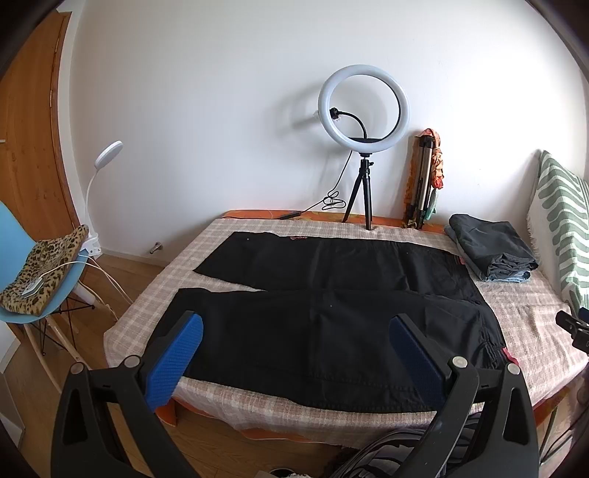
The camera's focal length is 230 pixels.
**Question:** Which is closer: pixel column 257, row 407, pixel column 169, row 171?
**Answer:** Pixel column 257, row 407

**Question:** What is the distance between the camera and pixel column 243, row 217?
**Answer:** 76.7 cm

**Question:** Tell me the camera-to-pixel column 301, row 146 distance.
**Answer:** 66.8 cm

